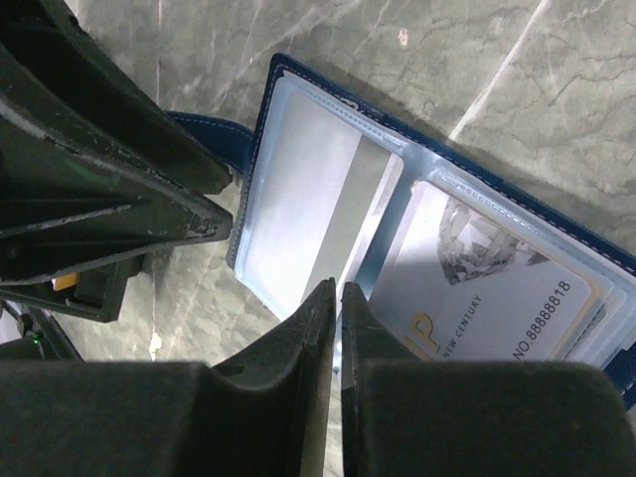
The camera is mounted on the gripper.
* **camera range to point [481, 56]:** 11.7 centimetres
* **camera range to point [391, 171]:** 13.4 centimetres
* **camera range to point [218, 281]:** 24.2 centimetres
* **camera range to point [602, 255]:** 10.0 centimetres
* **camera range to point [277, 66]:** 17.0 centimetres
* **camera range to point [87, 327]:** 43.4 centimetres
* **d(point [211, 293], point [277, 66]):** 13.4 centimetres
